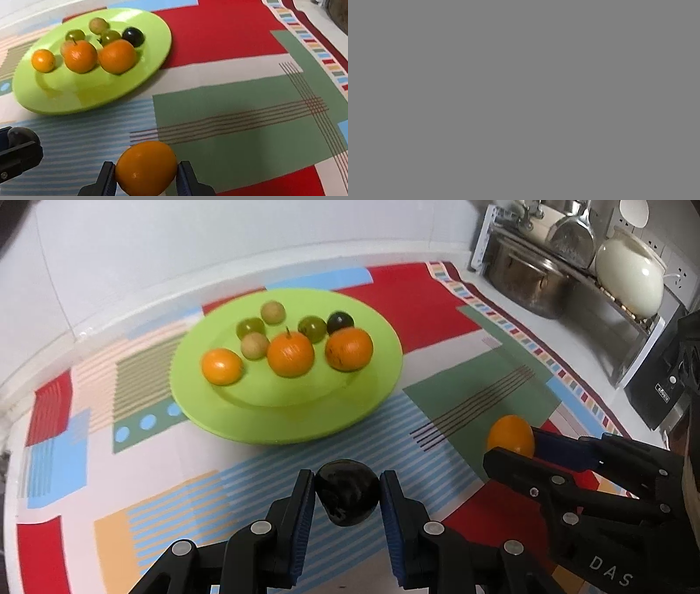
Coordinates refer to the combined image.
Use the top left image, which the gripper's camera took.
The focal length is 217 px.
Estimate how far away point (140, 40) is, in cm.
25.6
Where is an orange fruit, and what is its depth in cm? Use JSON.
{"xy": [146, 174], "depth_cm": 10.5}
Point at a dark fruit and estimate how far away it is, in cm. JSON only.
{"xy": [22, 135], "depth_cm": 13.8}
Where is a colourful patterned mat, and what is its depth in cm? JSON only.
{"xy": [249, 113], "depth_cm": 18.5}
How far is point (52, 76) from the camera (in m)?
0.261
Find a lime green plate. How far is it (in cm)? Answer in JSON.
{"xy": [72, 102], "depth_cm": 20.6}
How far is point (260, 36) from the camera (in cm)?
25.9
